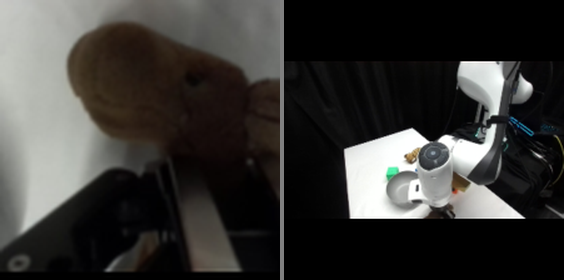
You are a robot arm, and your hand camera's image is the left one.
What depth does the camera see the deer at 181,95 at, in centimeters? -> 11.5 centimeters
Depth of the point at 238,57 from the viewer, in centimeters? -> 15.8 centimeters
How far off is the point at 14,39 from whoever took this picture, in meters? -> 0.154 meters
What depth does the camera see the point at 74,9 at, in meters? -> 0.151 meters
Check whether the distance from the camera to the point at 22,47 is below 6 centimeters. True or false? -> False
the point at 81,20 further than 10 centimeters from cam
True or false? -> True
